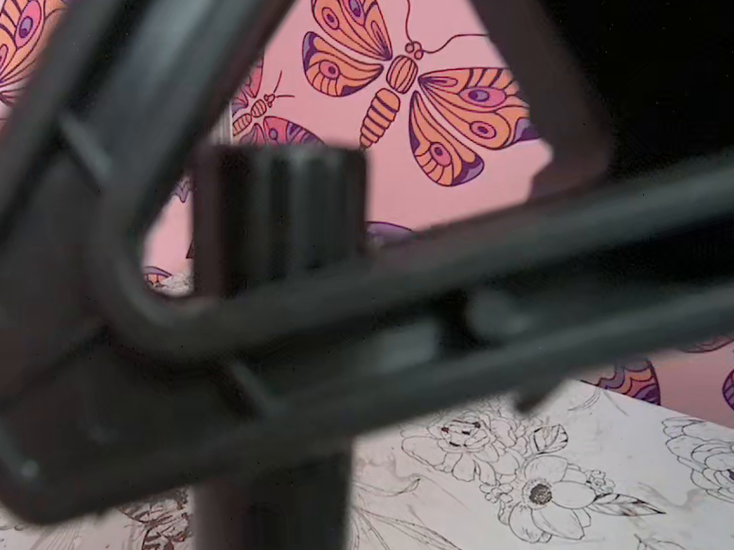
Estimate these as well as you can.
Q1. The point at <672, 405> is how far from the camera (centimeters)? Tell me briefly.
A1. The camera sees the point at <672, 405> at a depth of 64.6 centimeters.

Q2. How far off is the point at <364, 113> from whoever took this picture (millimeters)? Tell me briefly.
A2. The point at <364, 113> is at a depth of 717 millimeters.

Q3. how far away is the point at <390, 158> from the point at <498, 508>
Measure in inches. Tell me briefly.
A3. The distance of the point at <498, 508> from the point at <390, 158> is about 14.7 inches.

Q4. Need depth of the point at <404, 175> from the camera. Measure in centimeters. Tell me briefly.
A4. In this image, the depth of the point at <404, 175> is roughly 71.4 centimeters.

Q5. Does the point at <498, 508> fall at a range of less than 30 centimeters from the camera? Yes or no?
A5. No.

